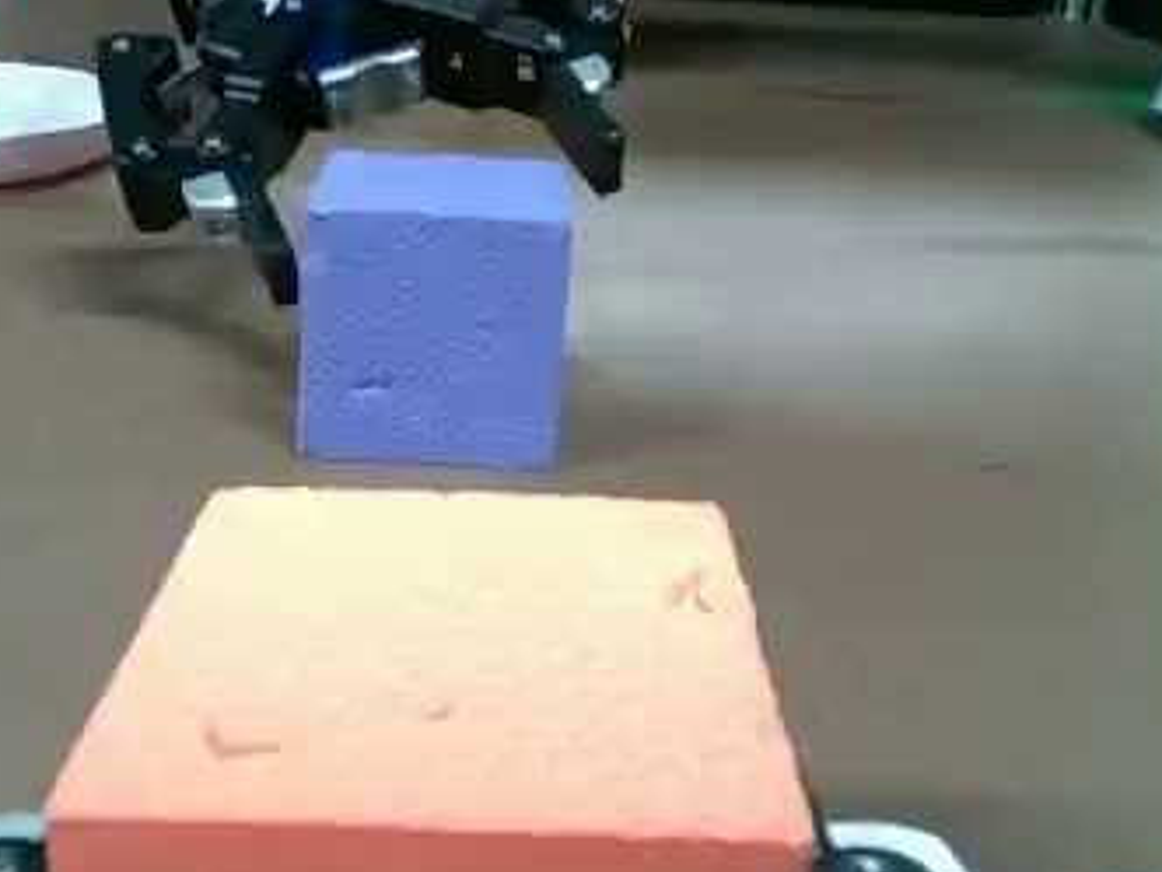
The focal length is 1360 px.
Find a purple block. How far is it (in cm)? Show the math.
Pixel: (435, 309)
Opposite edges: (428, 464), (440, 157)
Apparent size = √((440 - 428)² + (464 - 157)²) = 307 px
True size ≈ 7.5 cm
Depth = focal length · true size / apparent size = 1360 · 7.5 / 307 = 33.2 cm
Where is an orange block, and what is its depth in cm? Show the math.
Pixel: (435, 821)
Opposite edges: (50, 803), (803, 803)
Apparent size = 803 - 50 = 753 px
True size ≈ 5.7 cm
Depth = focal length · true size / apparent size = 1360 · 5.7 / 753 = 10.3 cm
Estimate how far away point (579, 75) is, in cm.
35.5
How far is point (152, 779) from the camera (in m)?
0.10
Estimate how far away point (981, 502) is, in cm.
31.6
